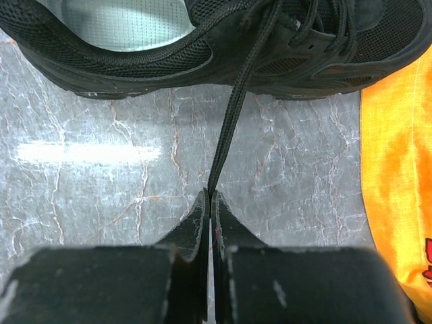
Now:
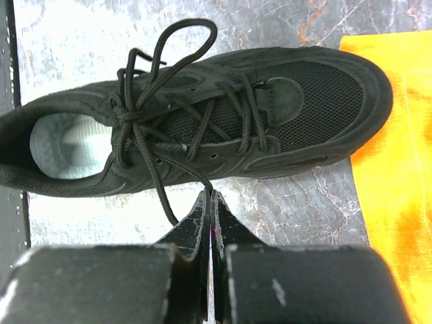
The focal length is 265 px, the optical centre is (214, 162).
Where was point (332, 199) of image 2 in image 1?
[339, 127]
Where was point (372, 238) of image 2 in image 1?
[363, 164]
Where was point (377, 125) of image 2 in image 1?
[419, 54]
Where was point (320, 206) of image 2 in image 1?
[329, 133]
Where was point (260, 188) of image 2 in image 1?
[279, 111]
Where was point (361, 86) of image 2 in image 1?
[423, 10]
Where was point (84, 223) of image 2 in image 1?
[60, 135]
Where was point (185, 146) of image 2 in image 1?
[299, 23]
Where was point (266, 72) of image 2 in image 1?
out of view
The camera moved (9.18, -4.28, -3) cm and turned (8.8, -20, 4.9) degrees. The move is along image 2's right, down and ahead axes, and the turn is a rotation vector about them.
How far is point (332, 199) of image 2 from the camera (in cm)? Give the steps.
In image 1: (339, 127)
Lens distortion: small
Corrected for the turn = (339, 127) rotated by (-8.8, 20, -4.9) degrees = (475, 146)
Shift in x = 475 - 332 = 143 px
Pixels from centre = 475 - 214 = 261 px
Depth = (focal length * move right - pixels from centre * move ahead) / shift = (265 * 9.18 - 261 * (-3)) / 143 = (2432.7 - (-783)) / 143 = 3215.7 / 143 = 22.5 cm
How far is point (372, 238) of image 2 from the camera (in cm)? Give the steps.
In image 1: (363, 164)
Lens distortion: small
Corrected for the turn = (363, 164) rotated by (-8.8, 20, -4.9) degrees = (527, 191)
Shift in x = 527 - 372 = 155 px
Pixels from centre = 527 - 214 = 313 px
Depth = (focal length * move right - pixels from centre * move ahead) / shift = (265 * 9.18 - 313 * (-3)) / 155 = (2432.7 - (-939)) / 155 = 3371.7 / 155 = 21.8 cm
